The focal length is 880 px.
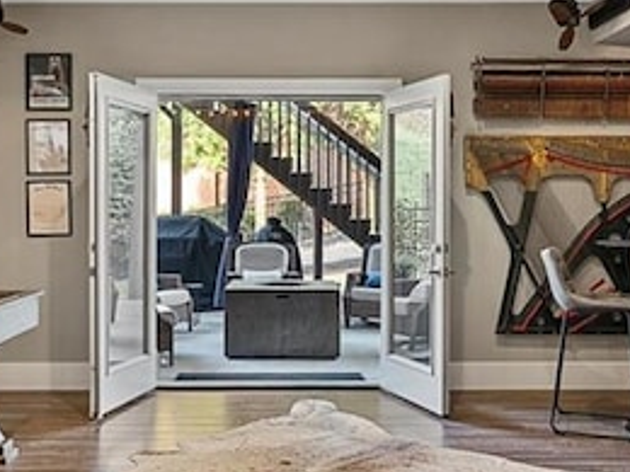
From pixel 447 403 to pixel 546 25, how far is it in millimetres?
2615

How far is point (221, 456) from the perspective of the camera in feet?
13.7

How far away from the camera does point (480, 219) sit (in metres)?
5.96

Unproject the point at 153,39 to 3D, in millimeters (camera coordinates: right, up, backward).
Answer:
(-1090, 1323, -5844)

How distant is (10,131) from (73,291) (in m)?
1.16

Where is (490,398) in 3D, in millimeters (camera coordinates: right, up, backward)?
(1124, -1044, -5705)

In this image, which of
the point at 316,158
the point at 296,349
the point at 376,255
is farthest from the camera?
the point at 316,158

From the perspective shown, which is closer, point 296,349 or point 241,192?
point 296,349

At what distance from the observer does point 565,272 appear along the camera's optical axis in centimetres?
587

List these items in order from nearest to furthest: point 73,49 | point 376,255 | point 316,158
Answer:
point 73,49, point 376,255, point 316,158

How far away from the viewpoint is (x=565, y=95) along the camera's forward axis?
592cm

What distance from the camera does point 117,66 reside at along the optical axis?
583 cm

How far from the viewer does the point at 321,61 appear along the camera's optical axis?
19.4ft

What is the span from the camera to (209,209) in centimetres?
1345

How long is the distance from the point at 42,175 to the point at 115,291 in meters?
1.03

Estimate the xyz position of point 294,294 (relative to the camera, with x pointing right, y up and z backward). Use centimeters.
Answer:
(-18, -49, -738)

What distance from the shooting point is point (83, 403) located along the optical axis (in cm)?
545

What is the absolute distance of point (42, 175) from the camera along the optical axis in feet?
19.0

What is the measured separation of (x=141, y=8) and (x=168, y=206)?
23.0ft

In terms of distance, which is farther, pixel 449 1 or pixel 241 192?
pixel 241 192

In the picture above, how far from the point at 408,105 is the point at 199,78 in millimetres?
1399

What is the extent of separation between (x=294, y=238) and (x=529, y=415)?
23.1 feet

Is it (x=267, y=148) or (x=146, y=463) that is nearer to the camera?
(x=146, y=463)
